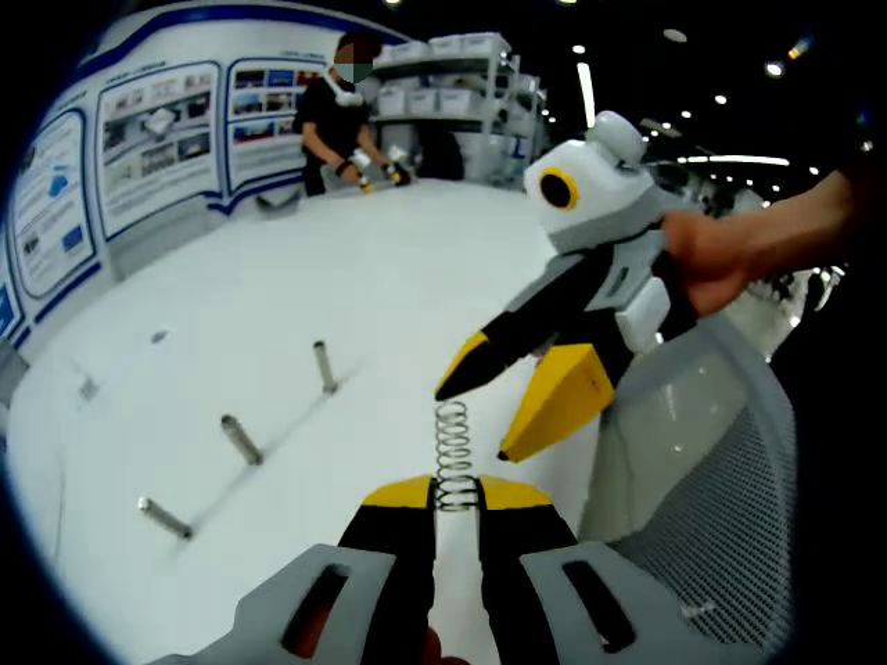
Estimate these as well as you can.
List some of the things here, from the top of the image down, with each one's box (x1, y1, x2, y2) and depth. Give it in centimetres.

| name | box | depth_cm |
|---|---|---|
| white storage bin | [378, 86, 407, 116] | 195.5 |
| white storage bin | [409, 89, 438, 115] | 192.0 |
| white storage bin | [439, 89, 482, 115] | 183.0 |
| metal cylinder | [313, 341, 338, 395] | 26.8 |
| metal cylinder | [220, 414, 263, 466] | 16.9 |

